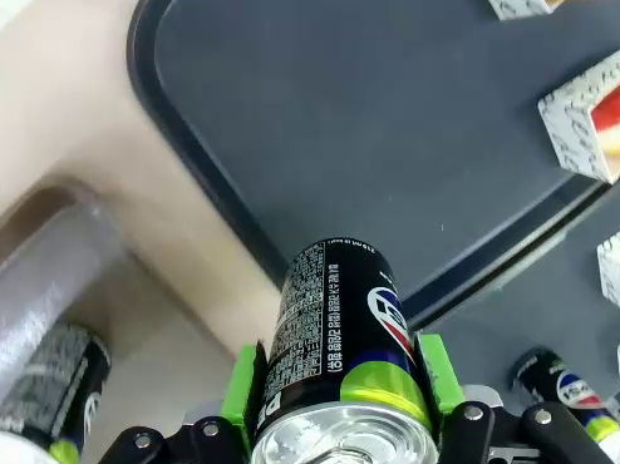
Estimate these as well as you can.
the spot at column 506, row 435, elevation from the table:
18.8 centimetres
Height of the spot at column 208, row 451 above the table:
17.7 centimetres
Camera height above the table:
26.5 centimetres
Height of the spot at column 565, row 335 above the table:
0.0 centimetres
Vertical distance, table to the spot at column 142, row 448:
17.5 centimetres
